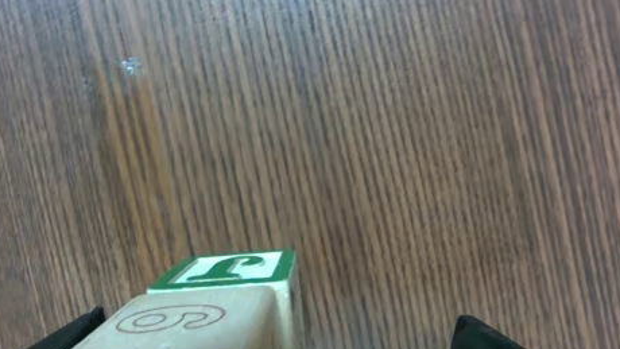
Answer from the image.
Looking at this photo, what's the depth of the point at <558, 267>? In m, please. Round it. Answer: ~0.12 m
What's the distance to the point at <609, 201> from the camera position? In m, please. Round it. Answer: ~0.12 m
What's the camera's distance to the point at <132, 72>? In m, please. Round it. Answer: ~0.11 m
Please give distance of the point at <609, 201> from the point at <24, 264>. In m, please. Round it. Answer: ~0.16 m
